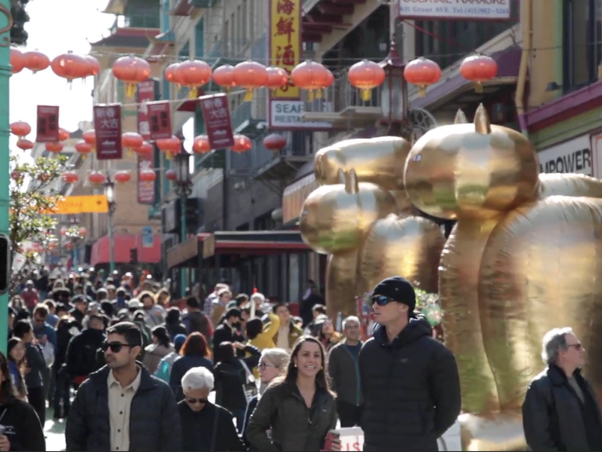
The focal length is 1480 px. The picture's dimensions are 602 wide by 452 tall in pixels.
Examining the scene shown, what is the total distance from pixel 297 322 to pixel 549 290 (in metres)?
8.56

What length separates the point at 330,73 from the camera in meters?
21.8

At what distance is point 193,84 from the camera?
21.6 m

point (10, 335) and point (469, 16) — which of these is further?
point (469, 16)

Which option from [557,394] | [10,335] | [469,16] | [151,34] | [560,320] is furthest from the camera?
[151,34]

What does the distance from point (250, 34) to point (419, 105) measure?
12249mm

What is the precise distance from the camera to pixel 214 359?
1413cm

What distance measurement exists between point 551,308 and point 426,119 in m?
14.0

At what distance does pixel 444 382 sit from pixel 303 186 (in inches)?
975

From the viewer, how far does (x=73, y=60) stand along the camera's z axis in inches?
821

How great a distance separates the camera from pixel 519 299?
1175 cm

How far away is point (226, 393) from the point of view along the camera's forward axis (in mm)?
13346

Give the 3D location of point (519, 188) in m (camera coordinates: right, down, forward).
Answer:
(1.82, -0.32, 12.37)

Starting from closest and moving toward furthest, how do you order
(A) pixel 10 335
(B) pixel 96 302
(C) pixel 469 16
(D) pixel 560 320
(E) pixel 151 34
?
(D) pixel 560 320 → (A) pixel 10 335 → (C) pixel 469 16 → (B) pixel 96 302 → (E) pixel 151 34

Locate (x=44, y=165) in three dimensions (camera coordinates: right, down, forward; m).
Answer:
(-3.86, -0.91, 22.23)

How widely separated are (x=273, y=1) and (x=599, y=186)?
17159 millimetres

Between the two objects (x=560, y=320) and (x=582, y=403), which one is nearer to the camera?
(x=582, y=403)

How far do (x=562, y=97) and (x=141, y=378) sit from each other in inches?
524

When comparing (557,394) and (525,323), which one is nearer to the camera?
(557,394)

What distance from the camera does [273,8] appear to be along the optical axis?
28.6 metres

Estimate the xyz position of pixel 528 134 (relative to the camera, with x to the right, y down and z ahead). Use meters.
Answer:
(3.38, -1.35, 22.02)

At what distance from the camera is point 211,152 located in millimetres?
46539

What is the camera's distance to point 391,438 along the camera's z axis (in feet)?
25.3
